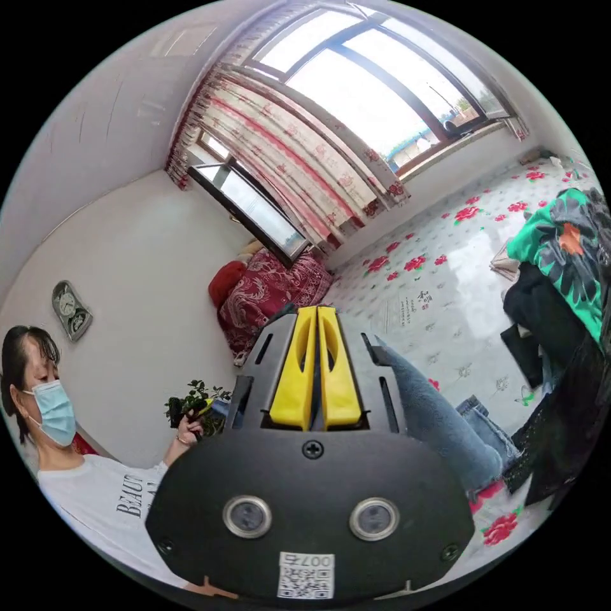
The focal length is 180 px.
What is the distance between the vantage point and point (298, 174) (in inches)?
53.52

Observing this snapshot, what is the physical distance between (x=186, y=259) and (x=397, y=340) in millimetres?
1892

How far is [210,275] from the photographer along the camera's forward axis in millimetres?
1649

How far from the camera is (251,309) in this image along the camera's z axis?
125.3 cm

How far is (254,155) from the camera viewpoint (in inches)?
52.18

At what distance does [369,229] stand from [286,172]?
3.127ft

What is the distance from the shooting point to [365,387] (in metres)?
0.066

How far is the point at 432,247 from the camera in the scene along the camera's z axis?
2.885ft

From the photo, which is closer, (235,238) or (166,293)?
(166,293)

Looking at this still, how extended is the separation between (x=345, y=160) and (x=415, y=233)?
83.3cm

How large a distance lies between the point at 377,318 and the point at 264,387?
0.885 metres

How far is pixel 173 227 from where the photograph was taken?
1.505m

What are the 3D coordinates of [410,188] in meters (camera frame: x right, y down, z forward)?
(0.880, -1.035, 1.117)

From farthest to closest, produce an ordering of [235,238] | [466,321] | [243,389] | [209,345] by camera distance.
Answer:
[235,238], [209,345], [466,321], [243,389]

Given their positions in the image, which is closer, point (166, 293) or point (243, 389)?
point (243, 389)

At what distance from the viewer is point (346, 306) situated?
121.2 centimetres

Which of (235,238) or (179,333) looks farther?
(235,238)

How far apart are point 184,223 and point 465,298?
243.8cm

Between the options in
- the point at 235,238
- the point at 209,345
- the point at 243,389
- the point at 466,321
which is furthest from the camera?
the point at 235,238

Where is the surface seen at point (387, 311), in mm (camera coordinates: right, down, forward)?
(416, -12, 840)

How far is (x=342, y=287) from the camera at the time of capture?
1511 millimetres

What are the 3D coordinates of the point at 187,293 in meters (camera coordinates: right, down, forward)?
(-1.073, -0.184, 1.432)

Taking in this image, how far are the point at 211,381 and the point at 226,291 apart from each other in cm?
76.7
